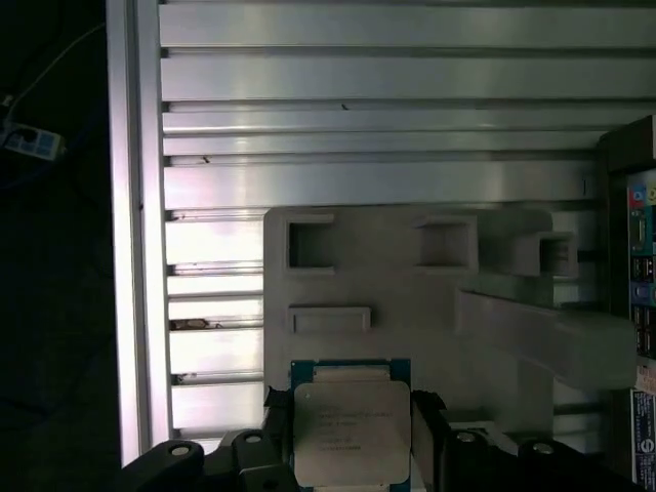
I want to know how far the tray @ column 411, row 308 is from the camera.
The tray @ column 411, row 308 sits about 29.9 cm away.
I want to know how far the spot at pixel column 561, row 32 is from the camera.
The spot at pixel column 561, row 32 sits about 31.3 cm away.
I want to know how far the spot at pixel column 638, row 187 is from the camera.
The spot at pixel column 638, row 187 sits about 28.7 cm away.
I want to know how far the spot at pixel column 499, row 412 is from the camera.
The spot at pixel column 499, row 412 sits about 30.4 cm away.
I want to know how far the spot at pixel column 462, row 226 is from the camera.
The spot at pixel column 462, row 226 sits about 27.1 cm away.
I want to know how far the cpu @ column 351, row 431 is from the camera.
The cpu @ column 351, row 431 sits about 14.7 cm away.
